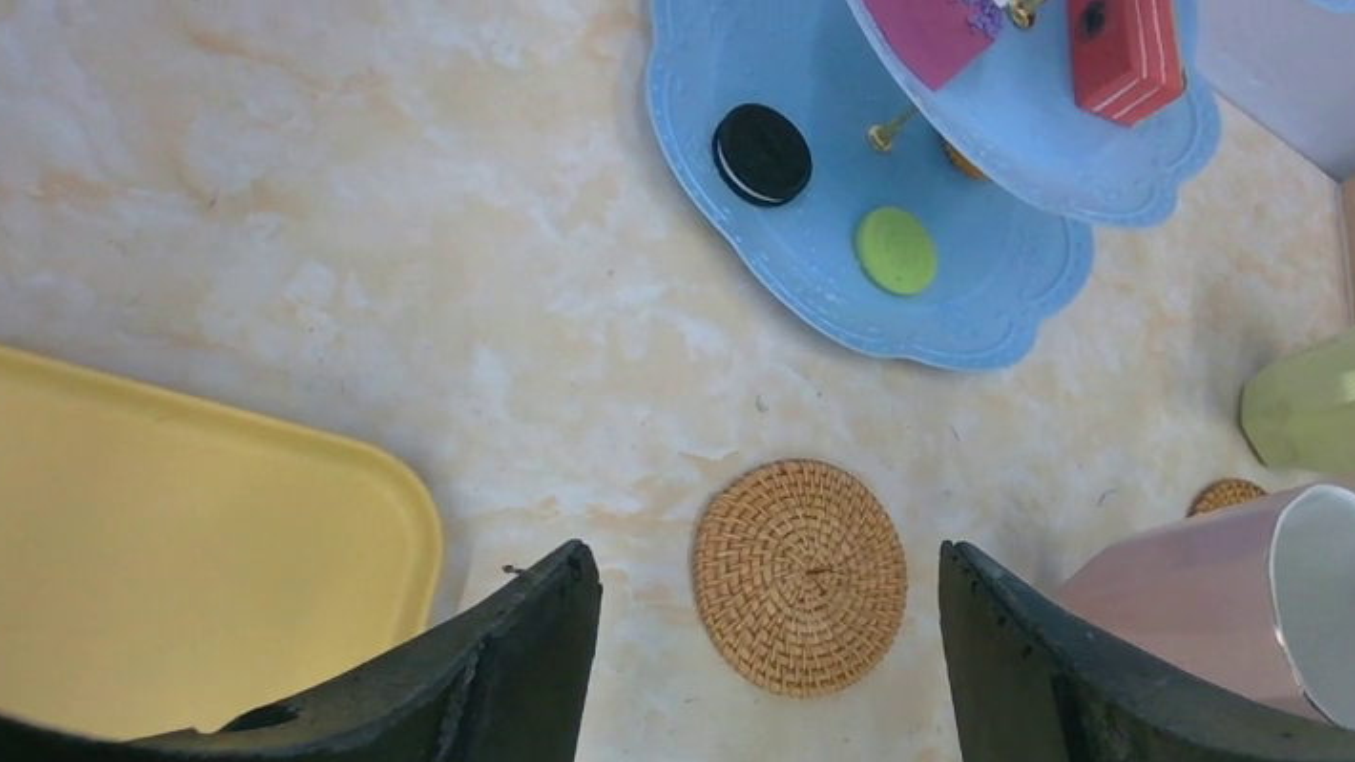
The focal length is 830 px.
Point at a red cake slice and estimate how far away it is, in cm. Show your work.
Pixel: (1123, 52)
Edges: (1073, 64), (1180, 55)
Span in the image = sqrt((1180 - 1073)**2 + (64 - 55)**2) = 107 px
Physical span ~ 4.1 cm
Distance = focal length * physical span / span in the image = 830 * 4.1 / 107 = 31.8 cm
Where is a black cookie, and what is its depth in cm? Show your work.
Pixel: (762, 153)
Edges: (723, 117), (799, 193)
Span in the image = sqrt((799 - 723)**2 + (193 - 117)**2) = 107 px
Physical span ~ 4.6 cm
Distance = focal length * physical span / span in the image = 830 * 4.6 / 107 = 35.7 cm
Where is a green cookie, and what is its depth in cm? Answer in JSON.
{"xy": [896, 249], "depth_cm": 39.5}
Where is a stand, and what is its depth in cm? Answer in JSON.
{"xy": [813, 266], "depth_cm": 37.9}
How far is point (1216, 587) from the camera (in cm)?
26.9
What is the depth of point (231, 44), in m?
0.288
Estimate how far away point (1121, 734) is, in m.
0.072
